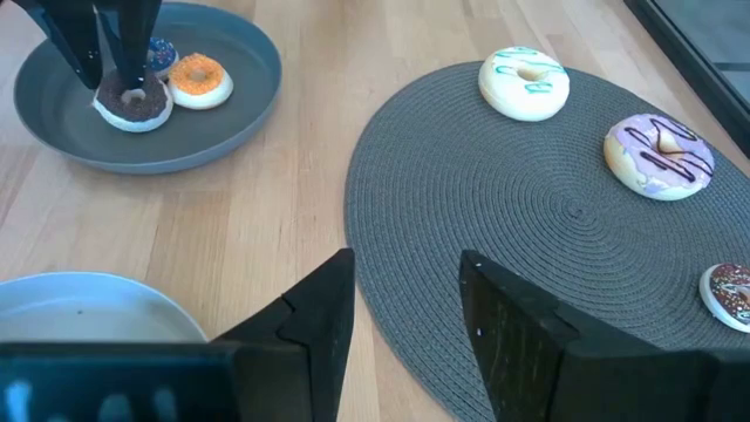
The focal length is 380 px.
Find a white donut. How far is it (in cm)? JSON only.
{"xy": [524, 82], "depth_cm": 34.1}
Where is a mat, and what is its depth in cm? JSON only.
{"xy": [563, 223], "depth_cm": 29.6}
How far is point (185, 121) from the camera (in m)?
0.309
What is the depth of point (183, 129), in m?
0.303
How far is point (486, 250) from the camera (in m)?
0.275
